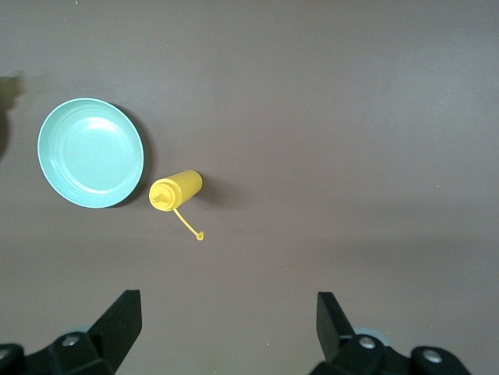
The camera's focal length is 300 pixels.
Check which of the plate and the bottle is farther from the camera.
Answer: The plate lies farther out.
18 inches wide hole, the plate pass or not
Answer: yes
